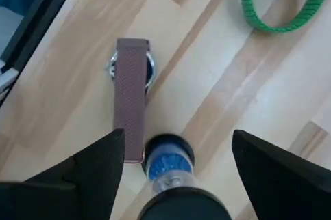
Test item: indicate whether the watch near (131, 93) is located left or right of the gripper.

left

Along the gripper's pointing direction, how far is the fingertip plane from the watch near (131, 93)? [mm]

about 64 mm

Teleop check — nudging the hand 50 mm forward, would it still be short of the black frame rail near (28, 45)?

yes

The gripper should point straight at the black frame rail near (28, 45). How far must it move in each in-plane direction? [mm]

118 mm to the left, 34 mm up

